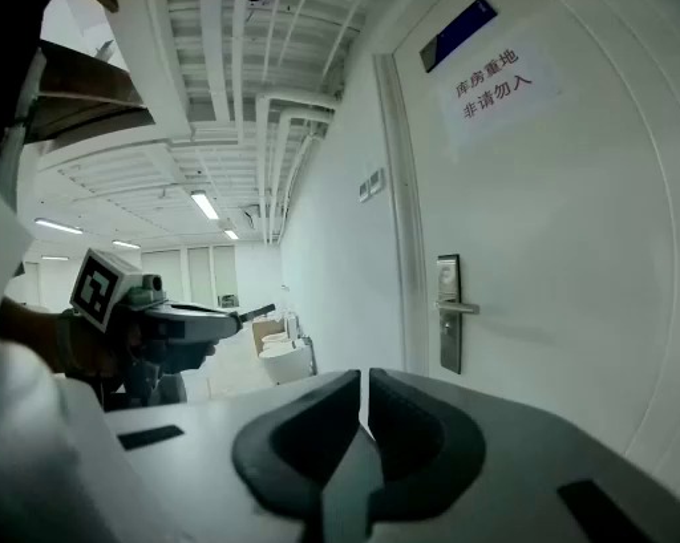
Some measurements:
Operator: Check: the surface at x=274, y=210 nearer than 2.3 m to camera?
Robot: No.
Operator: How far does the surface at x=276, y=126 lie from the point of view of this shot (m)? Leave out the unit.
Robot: 1.38
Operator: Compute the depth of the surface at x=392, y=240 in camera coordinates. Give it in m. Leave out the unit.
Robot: 0.73
